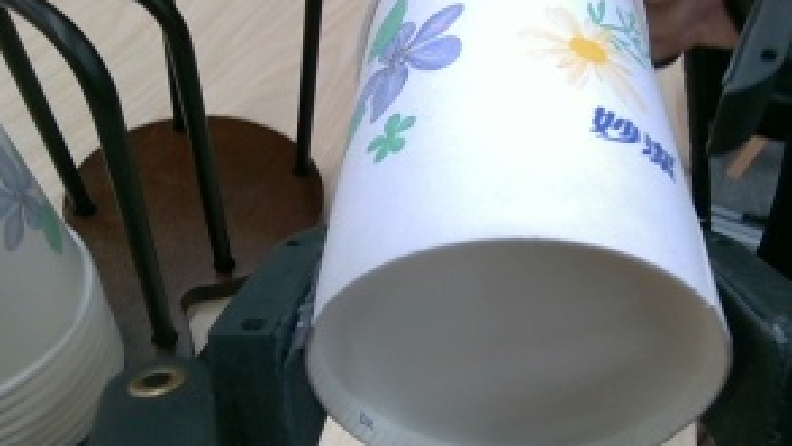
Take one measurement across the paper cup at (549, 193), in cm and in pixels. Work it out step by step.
Real span ≈ 4.2 cm
Edges: (339, 193), (687, 193)
Apparent span = 687 - 339 = 348 px
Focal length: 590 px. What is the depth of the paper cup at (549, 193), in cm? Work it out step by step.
Distance from the camera = focal length · real span / apparent span = 590 · 4.2 / 348 = 7.1 cm
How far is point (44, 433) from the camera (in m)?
0.16
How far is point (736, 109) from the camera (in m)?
0.12
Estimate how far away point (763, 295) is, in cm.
7.1
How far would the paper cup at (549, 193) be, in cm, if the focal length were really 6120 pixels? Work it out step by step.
Distance from the camera = focal length · real span / apparent span = 6120 · 4.2 / 348 = 73.9 cm
